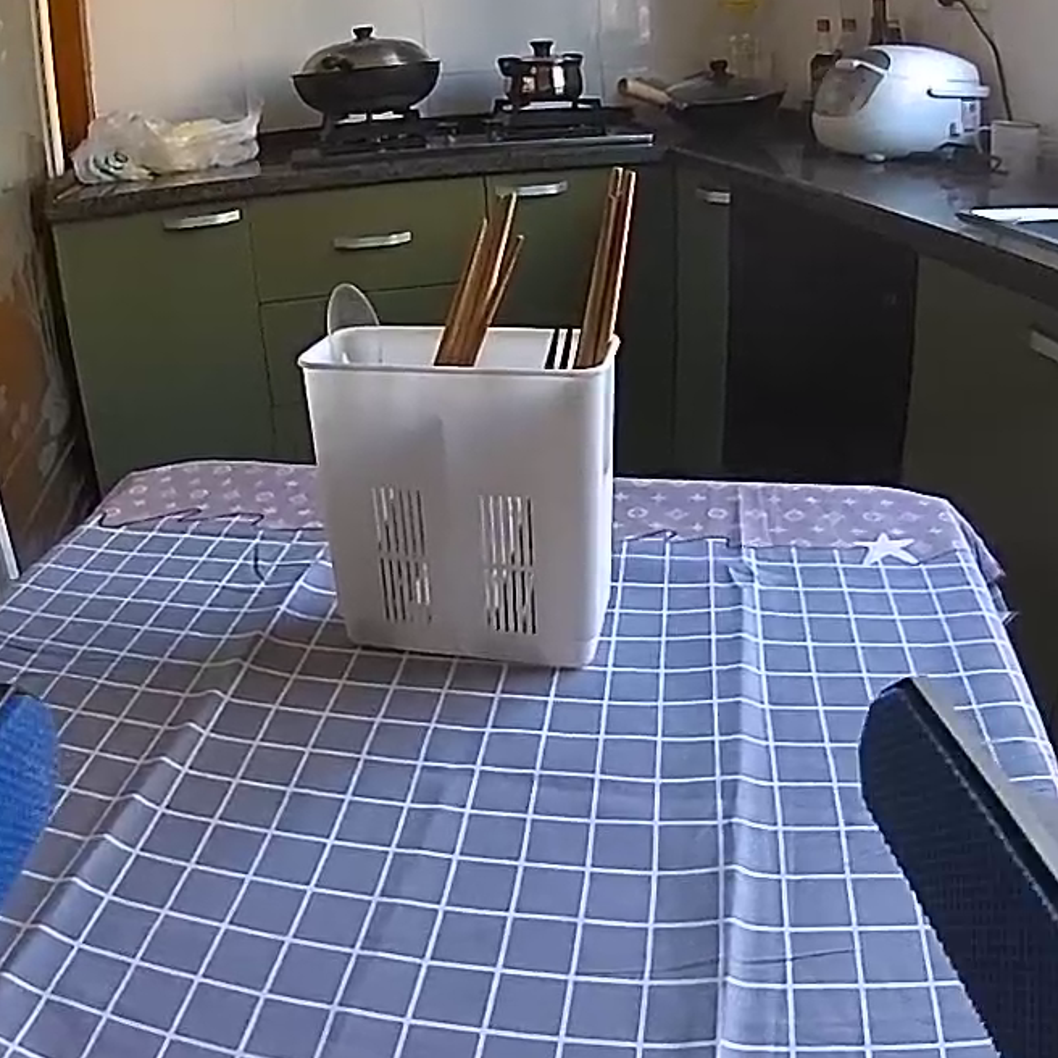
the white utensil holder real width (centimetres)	14
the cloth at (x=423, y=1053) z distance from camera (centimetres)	28
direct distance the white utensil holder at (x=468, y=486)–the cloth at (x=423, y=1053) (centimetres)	25
